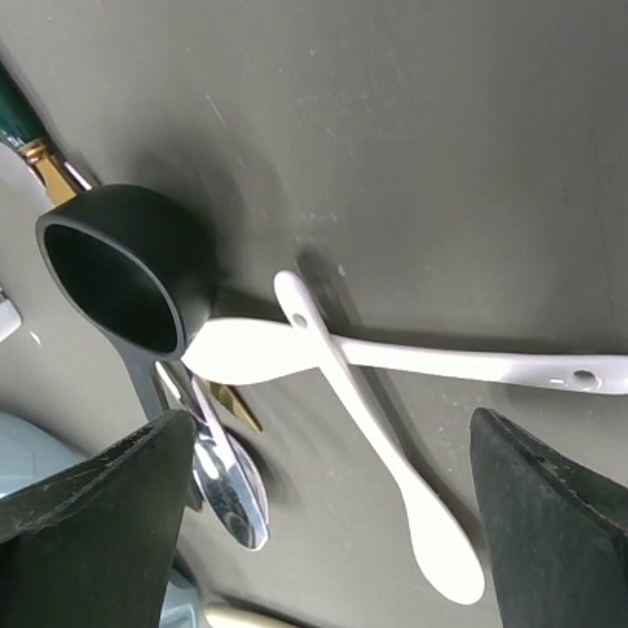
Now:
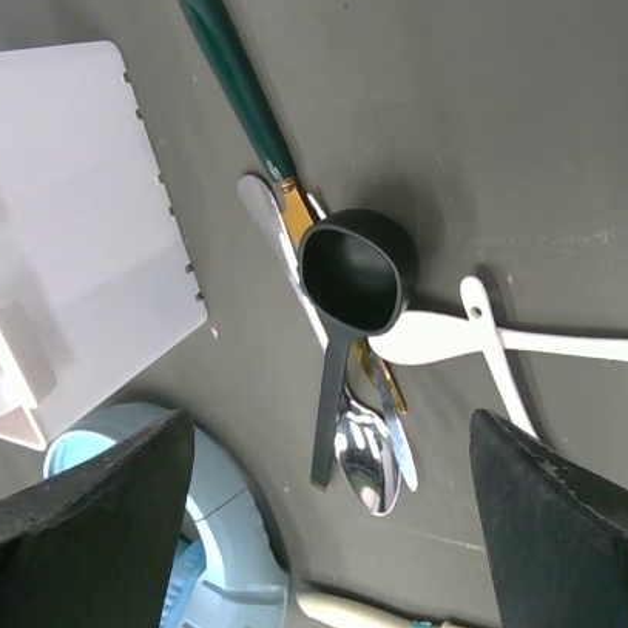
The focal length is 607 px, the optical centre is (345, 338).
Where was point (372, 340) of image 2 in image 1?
[180, 358]
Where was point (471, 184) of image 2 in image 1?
[261, 138]
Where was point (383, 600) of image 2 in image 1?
[294, 616]
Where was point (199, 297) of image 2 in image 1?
[3, 296]
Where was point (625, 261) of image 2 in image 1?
[488, 245]
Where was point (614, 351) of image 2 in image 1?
[488, 370]
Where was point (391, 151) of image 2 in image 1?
[149, 96]
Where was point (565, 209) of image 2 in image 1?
[393, 170]
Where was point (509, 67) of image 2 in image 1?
out of view
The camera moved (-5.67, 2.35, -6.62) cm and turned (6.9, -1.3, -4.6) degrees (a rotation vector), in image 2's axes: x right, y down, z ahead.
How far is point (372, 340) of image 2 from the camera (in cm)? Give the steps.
Same point in image 1: (180, 358)
Lens distortion: small
With the camera's turn undone = (180, 358) rotated by (-6.9, 1.3, 4.6) degrees = (189, 419)
Parallax in x = 189 - 372 = -183 px
Pixels from centre = 189 - 345 = -156 px
Depth = (focal length × move right - pixels from centre × move ahead) / parallax = (607 × (-5.67) - (-156) × (-6.62)) / (-183) = (-3441.69 - 1032.72) / (-183) = -4474.41 / (-183) = 24.5 cm
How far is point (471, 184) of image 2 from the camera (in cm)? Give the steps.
Same point in image 1: (261, 138)
Lens distortion: small
With the camera's turn undone = (261, 138) rotated by (-6.9, 1.3, 4.6) degrees = (290, 211)
Parallax in x = 290 - 471 = -181 px
Pixels from centre = 290 - 345 = -55 px
Depth = (focal length × move right - pixels from centre × move ahead) / parallax = (607 × (-5.67) - (-55) × (-6.62)) / (-181) = (-3441.69 - 364.1) / (-181) = -3805.79 / (-181) = 21.0 cm
